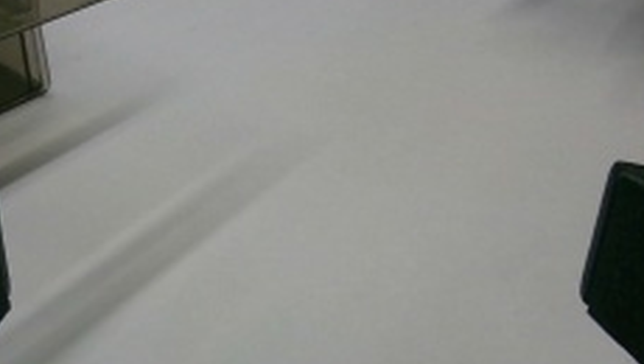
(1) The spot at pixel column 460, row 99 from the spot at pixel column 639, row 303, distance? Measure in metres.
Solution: 0.224 m
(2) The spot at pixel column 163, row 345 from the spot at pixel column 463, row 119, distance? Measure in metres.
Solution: 0.180 m
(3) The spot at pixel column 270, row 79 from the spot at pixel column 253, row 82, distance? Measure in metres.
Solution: 0.009 m
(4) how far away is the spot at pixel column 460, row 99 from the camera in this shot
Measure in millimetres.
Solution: 304 mm
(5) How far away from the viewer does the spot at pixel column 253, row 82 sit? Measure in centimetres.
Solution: 29.3 cm
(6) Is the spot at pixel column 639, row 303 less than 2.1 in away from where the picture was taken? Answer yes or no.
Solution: no
